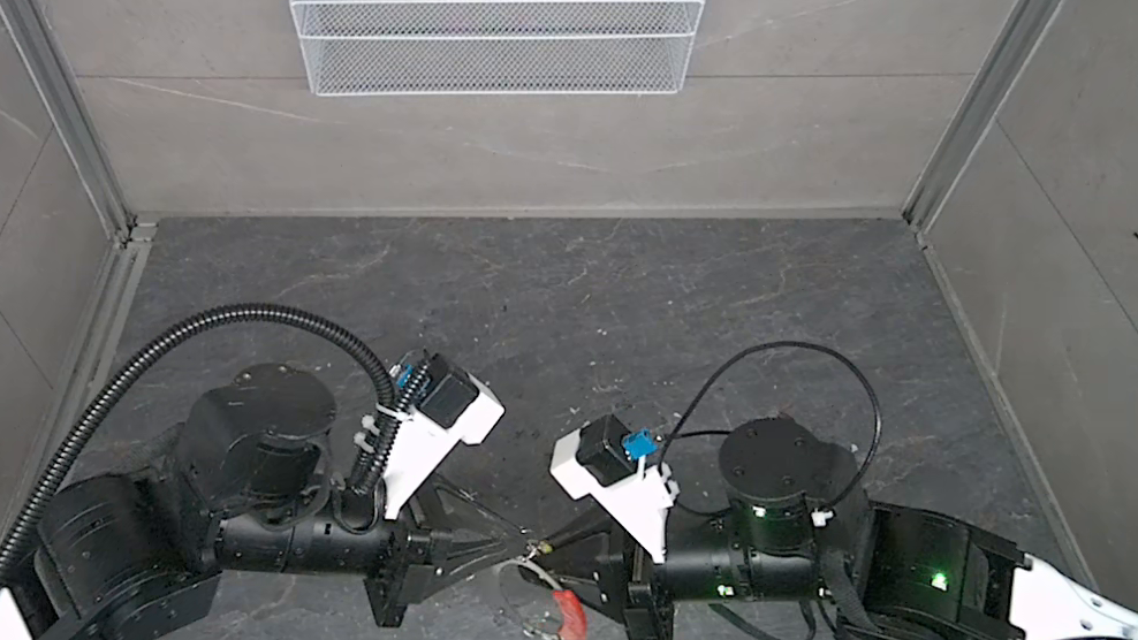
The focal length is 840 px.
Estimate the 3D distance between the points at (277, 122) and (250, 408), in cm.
78.8
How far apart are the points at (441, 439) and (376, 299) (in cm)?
66.9
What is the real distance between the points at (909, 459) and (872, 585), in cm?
57.9
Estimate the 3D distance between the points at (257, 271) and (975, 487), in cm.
93.8
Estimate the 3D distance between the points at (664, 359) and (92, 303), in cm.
80.2
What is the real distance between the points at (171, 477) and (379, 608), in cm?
14.0
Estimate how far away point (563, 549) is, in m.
0.559
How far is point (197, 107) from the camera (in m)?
1.111
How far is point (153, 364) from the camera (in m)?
0.417
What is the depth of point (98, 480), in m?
0.445
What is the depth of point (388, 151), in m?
1.182
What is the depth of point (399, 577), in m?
0.463
